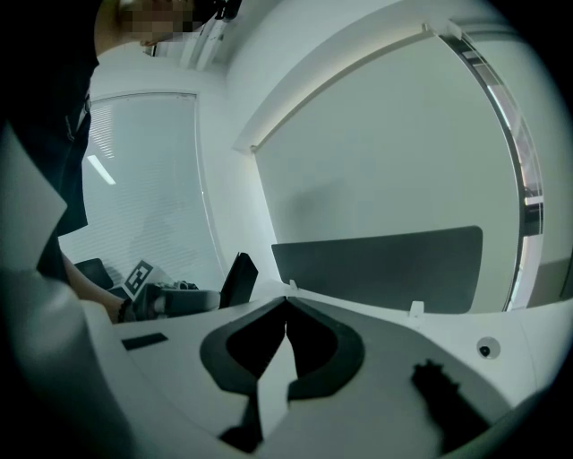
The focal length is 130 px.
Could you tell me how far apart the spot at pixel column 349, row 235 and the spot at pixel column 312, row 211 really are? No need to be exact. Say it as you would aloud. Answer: Two hundred twenty-five millimetres.
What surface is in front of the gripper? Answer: Table
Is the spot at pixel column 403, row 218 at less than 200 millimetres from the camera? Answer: No.
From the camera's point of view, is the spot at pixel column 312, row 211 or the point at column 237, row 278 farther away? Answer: The spot at pixel column 312, row 211.
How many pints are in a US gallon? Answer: There are 8 pints in a US gallon.
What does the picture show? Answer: It shows a gripper's view over a white table in a pale room, with a person in dark clothing standing at the left.
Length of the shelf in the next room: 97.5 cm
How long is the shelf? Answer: The shelf is 97.5 cm long.
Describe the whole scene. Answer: A wide fisheye view shows a white table with a dark gripper's jaws at the bottom and a dark grey panel along the table's far edge. A person in dark clothing stands at the left, near a device with a black-and-white square marker. Behind are pale walls, a large pale panel and a window with blinds.
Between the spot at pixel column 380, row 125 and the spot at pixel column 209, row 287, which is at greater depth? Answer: The spot at pixel column 209, row 287.
